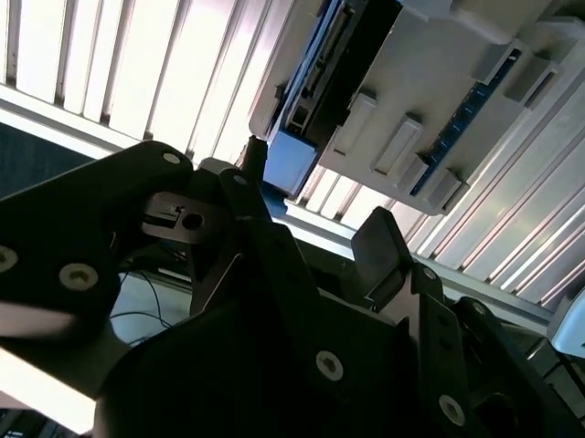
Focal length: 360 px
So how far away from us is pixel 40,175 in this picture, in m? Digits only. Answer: 1.270
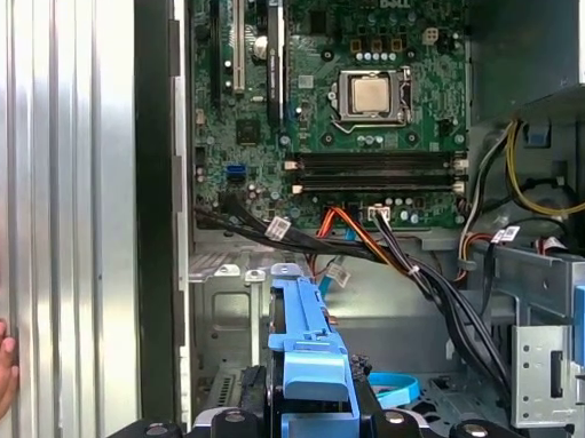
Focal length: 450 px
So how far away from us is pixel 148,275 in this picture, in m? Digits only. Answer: 0.247
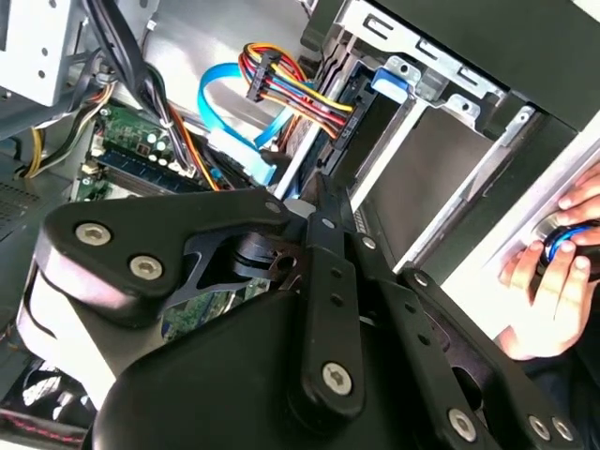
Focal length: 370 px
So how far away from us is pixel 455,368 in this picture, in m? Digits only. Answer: 0.102
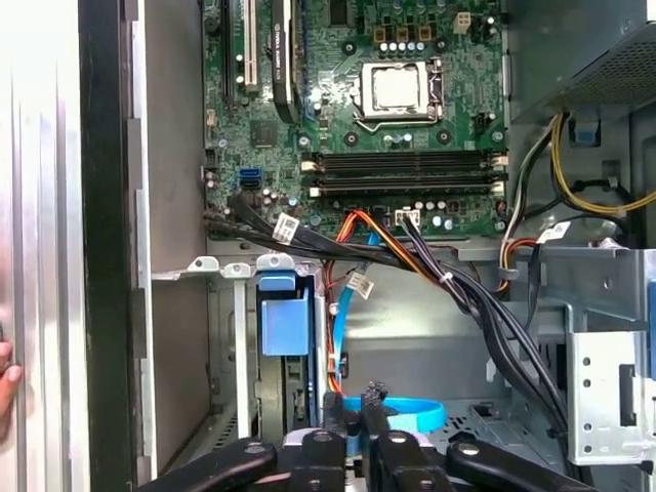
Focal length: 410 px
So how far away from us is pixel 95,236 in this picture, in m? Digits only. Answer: 0.176
